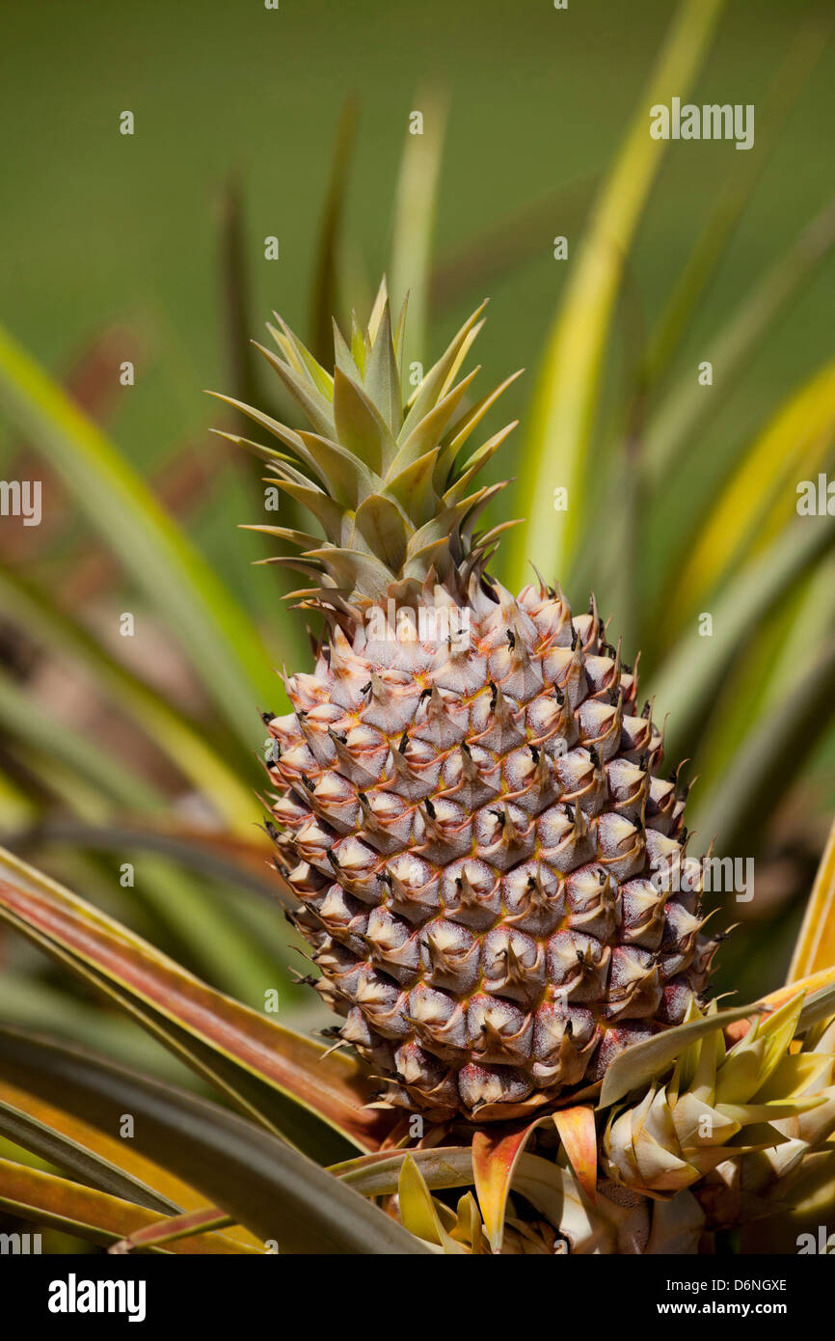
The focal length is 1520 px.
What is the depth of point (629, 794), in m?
0.38
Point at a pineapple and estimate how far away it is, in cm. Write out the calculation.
Location: (464, 763)
Edges: (336, 327), (545, 1106)
Size in the image = √((545 - 336)² + (1106 - 327)²) = 807 px
True size ≈ 20.2 cm
Depth = focal length · true size / size in the image = 1520 · 20.2 / 807 = 38.0 cm
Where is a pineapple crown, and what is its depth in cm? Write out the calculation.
Location: (380, 466)
Edges: (382, 281), (398, 602)
Size in the image = √((398 - 382)² + (602 - 281)²) = 321 px
True size ≈ 8.5 cm
Depth = focal length · true size / size in the image = 1520 · 8.5 / 321 = 40.2 cm
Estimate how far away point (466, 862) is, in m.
0.37
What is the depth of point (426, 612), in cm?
38.9
